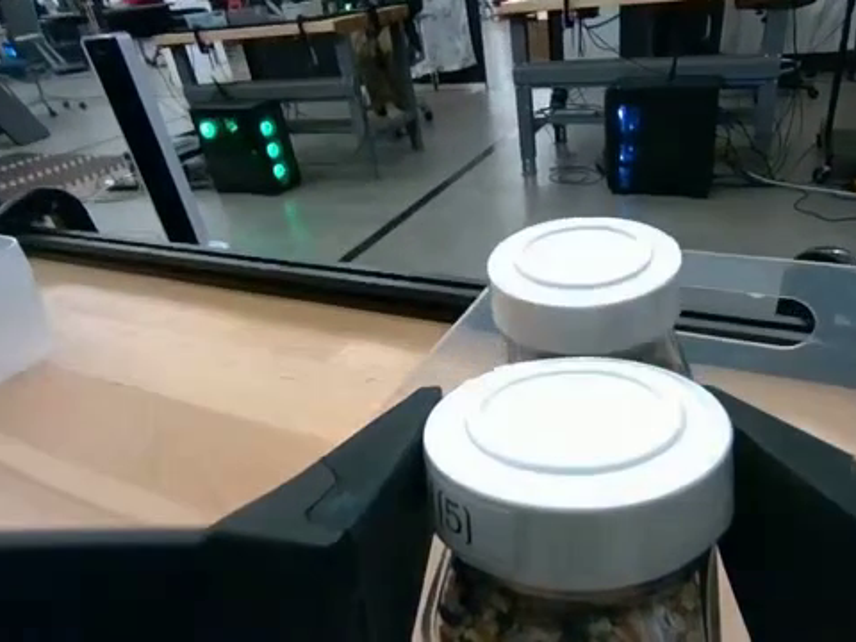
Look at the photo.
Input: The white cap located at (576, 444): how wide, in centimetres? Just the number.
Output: 4.2
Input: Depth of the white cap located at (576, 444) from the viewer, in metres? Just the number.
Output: 0.080
